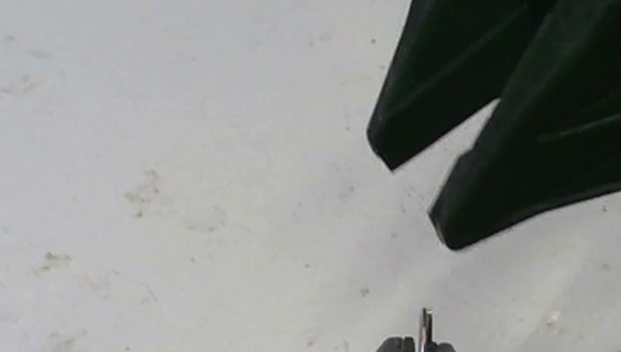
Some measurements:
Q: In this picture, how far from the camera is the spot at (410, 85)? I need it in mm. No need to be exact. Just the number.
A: 224
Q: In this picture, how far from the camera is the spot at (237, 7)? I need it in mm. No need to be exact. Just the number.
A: 608
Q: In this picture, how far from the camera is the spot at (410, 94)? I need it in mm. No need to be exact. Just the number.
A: 225
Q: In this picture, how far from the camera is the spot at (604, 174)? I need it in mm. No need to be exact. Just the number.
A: 192
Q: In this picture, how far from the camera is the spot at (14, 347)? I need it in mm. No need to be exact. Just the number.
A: 431
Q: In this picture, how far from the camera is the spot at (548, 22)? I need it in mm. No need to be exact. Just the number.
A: 172
